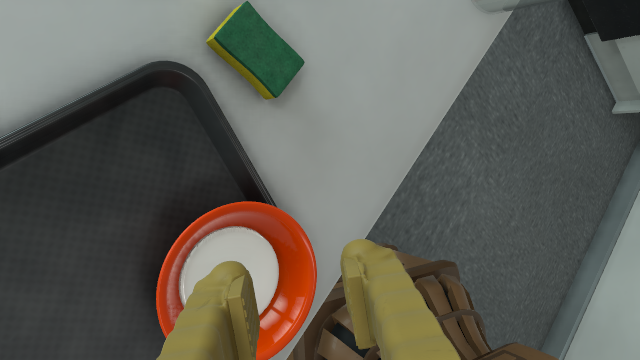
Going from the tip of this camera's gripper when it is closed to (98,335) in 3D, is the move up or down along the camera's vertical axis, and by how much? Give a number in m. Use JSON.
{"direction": "down", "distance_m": 0.077}

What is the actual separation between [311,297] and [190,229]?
0.463ft

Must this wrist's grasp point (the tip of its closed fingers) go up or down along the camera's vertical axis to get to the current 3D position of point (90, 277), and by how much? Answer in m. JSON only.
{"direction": "down", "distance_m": 0.026}

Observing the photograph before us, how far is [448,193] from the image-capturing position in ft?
5.599

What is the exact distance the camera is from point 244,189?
0.455 m

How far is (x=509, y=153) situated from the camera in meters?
1.886

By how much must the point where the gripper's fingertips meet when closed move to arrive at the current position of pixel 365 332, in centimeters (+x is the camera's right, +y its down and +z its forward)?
(2.9, 0.8, -3.3)

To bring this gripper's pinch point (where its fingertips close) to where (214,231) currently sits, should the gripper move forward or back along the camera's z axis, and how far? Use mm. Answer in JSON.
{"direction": "forward", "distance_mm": 201}

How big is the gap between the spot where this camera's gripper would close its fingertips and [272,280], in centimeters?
24.2

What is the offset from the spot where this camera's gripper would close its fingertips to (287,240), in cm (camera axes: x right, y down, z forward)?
(-2.2, 0.3, 22.6)

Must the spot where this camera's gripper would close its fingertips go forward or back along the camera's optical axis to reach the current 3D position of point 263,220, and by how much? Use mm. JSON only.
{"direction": "forward", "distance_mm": 212}

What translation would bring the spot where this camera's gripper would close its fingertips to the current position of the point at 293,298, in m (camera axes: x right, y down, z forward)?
(-0.016, 0.062, 0.232)

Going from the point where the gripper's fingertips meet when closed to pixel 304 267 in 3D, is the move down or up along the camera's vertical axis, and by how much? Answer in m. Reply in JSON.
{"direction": "down", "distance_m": 0.030}

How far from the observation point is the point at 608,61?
2161 millimetres

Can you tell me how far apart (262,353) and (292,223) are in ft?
0.405

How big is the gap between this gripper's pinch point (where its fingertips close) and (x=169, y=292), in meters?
0.206

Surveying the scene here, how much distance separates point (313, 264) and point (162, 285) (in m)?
0.144

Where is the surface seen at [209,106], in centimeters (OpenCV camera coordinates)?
(-10.0, -6.6, 42.0)

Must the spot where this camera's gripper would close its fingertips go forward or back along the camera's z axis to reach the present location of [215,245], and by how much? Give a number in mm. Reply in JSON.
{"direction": "forward", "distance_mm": 201}

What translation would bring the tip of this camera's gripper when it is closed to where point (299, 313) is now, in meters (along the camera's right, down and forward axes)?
(-0.010, 0.074, 0.224)
